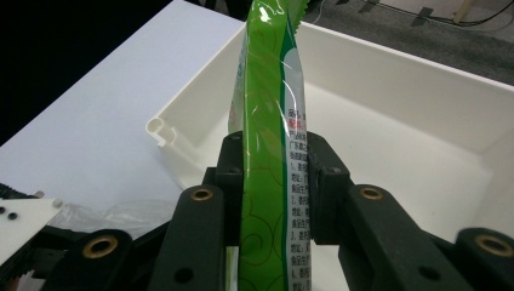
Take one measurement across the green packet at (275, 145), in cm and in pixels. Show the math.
Physical size ≈ 2.1 cm
Edge pixels: (244, 146), (306, 145)
Size in pixels = sqrt((306 - 244)^2 + (146 - 145)^2) = 62 px
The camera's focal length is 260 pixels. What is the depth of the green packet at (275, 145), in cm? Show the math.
Distance from the camera = focal length * physical size / size in pixels = 260 * 2.1 / 62 = 8.8 cm
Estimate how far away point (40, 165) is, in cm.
37.2
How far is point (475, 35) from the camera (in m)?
1.164
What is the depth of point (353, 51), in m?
0.265
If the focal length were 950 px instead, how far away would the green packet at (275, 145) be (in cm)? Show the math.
Distance from the camera = focal length * physical size / size in pixels = 950 * 2.1 / 62 = 32.2 cm
